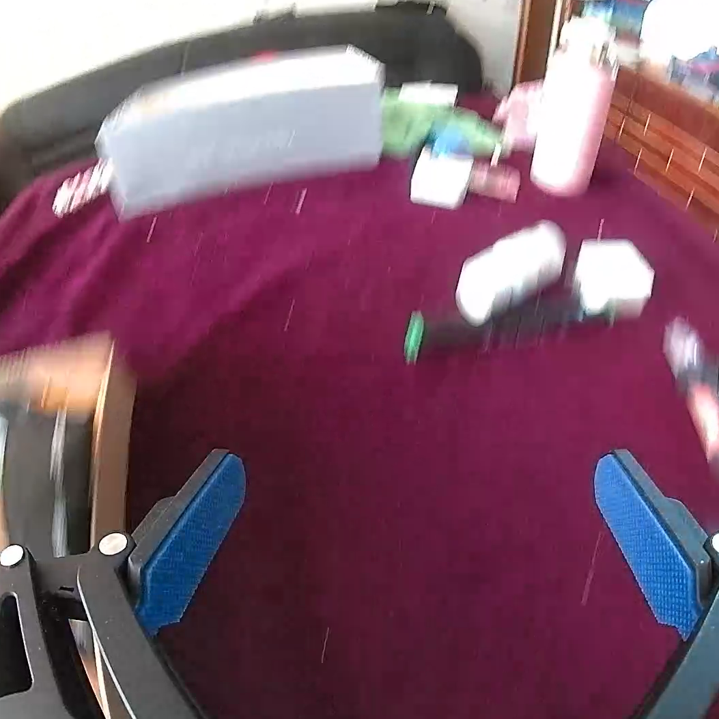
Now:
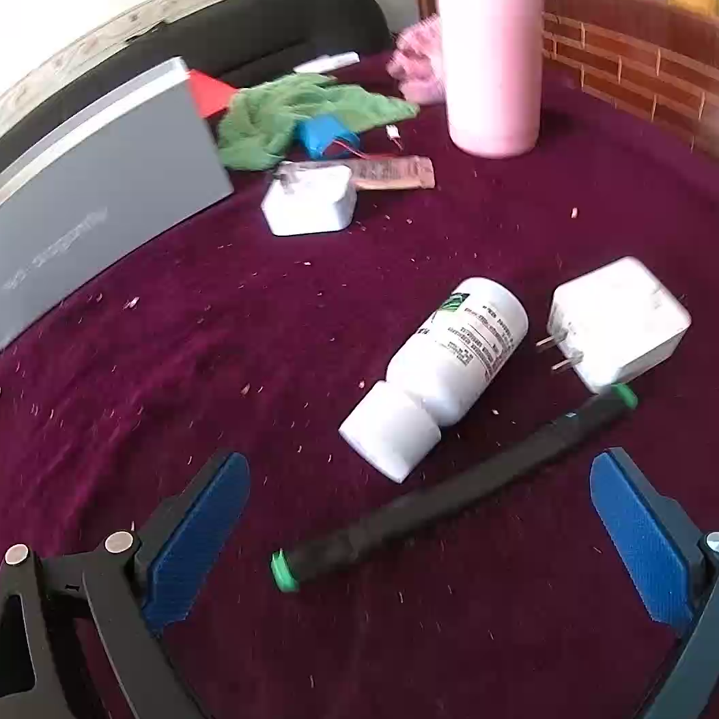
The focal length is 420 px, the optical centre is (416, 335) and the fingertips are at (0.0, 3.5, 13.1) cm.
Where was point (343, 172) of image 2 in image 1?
[467, 165]
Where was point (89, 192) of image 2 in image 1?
[289, 120]
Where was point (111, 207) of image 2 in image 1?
[298, 132]
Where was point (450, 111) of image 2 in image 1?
[535, 156]
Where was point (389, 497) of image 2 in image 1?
[477, 326]
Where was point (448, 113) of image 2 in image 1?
[533, 156]
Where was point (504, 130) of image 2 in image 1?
[567, 180]
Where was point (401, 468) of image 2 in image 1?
[488, 311]
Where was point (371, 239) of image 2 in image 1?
[474, 218]
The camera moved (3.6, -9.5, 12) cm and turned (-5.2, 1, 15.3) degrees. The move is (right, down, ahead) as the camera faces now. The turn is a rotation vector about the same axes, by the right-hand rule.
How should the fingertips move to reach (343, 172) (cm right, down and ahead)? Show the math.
In image 1: (467, 165)
Lens distortion: too large to triangulate
Depth by eye ≈ 22.9 cm
Right of the camera ≈ -4.3 cm
Down from the camera ≈ -9.5 cm
From the fingertips = (right, down, depth) - fingertips = (-4.3, -9.5, 22.9) - (0.0, 3.5, 13.1) = (-4.3, -13.0, 9.8) cm
Between the fingers? no
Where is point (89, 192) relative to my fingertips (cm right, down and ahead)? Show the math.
In image 1: (289, 120)
Lens distortion: too large to triangulate
Depth by eye ≈ 20.3 cm
Right of the camera ≈ -21.6 cm
Down from the camera ≈ -9.5 cm
From the fingertips = (right, down, depth) - fingertips = (-21.6, -9.5, 20.3) - (0.0, 3.5, 13.1) = (-21.6, -13.0, 7.2) cm
Between the fingers? no
